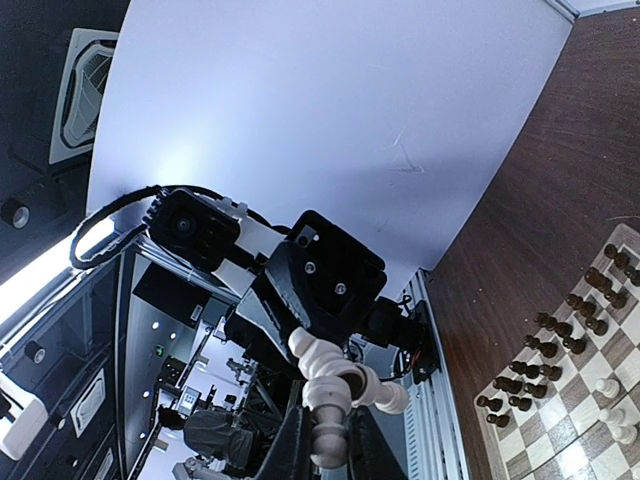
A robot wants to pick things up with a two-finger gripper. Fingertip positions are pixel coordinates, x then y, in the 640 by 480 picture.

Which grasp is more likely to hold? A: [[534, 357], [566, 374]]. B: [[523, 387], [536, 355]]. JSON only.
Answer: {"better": "B", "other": "blocked"}

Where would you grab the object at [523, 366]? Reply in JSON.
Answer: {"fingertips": [[523, 388], [535, 354]]}

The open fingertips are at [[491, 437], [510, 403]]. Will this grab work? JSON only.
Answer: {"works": true}

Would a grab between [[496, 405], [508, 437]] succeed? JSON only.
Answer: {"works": false, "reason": "blocked"}

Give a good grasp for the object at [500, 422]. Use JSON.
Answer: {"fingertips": [[493, 433], [509, 407]]}

